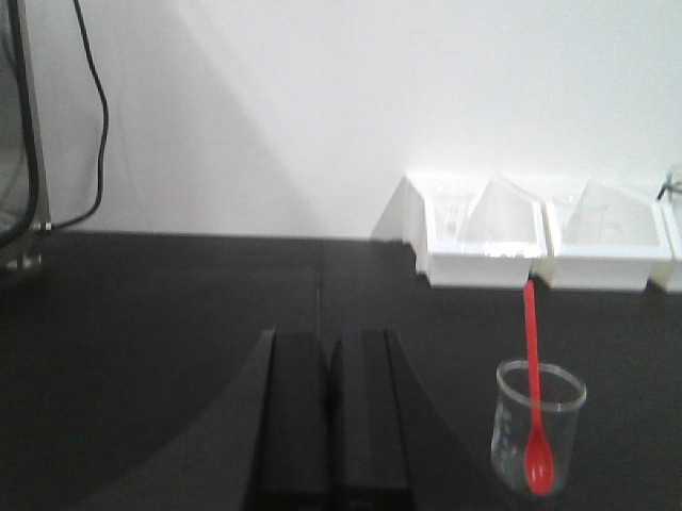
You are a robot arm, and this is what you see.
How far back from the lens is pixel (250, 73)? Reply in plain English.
The distance between the lens and pixel (250, 73) is 82.2 centimeters.
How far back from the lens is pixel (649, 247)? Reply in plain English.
The distance between the lens and pixel (649, 247) is 68.6 centimeters.
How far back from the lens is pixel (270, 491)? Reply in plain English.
The distance between the lens and pixel (270, 491) is 7.3 centimeters.
